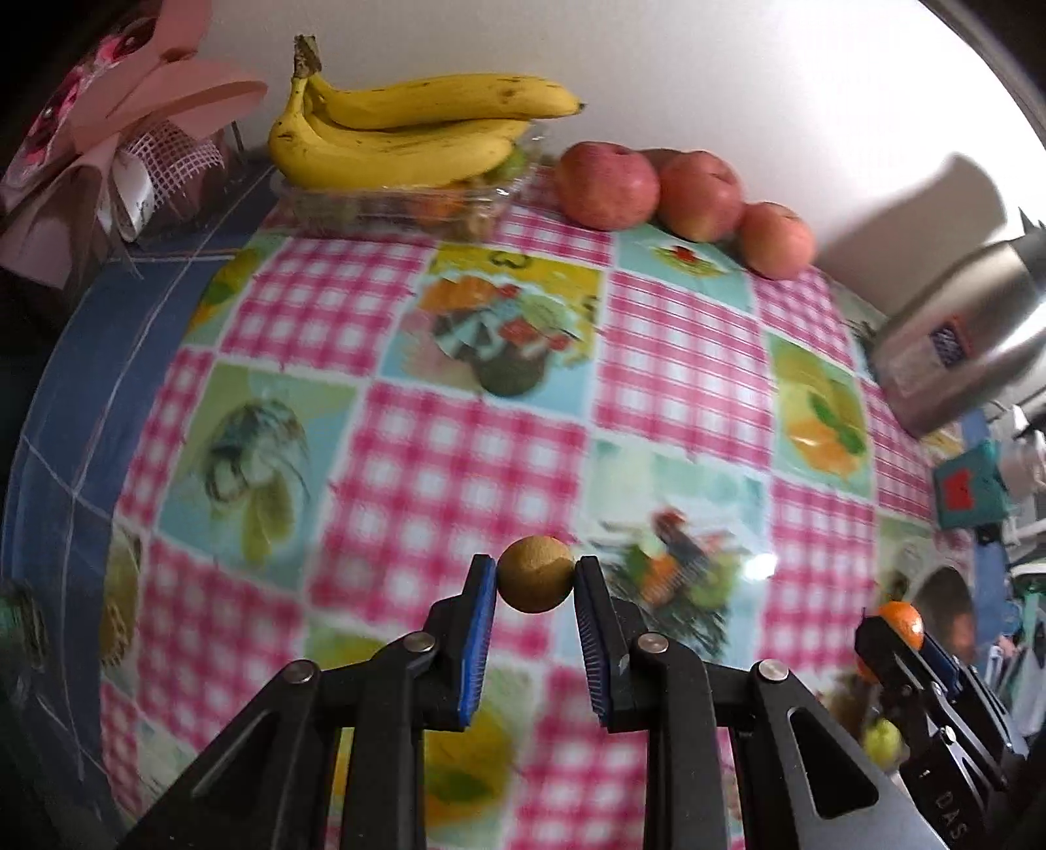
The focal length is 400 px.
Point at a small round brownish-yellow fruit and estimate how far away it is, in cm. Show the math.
Location: (537, 573)
Endpoints: (536, 535), (536, 613)
Size in the image = 613 - 535 = 78 px
Actual size ≈ 2.5 cm
Distance from the camera = focal length × actual size / size in the image = 400 × 2.5 / 78 = 12.8 cm
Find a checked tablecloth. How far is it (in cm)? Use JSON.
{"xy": [445, 458], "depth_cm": 20.1}
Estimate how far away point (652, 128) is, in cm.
24.0
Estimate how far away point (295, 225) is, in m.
0.24
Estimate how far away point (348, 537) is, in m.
0.18
